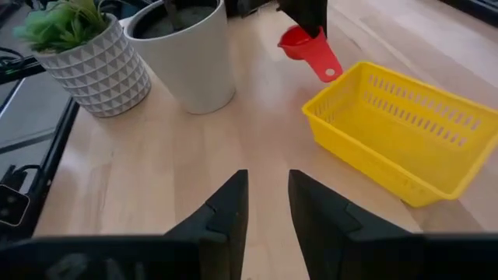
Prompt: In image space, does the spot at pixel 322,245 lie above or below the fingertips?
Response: Below

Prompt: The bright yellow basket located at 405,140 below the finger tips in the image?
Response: No

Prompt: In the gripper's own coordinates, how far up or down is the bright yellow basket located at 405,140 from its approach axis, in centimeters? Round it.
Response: Down: 5 cm

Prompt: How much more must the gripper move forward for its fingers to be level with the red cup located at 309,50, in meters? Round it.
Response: About 0.28 m

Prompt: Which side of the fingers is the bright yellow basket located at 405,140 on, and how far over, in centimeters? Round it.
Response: Right: 17 cm

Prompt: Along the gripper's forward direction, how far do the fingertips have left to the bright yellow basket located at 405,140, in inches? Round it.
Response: About 7 in

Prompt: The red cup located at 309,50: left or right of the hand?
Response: Right

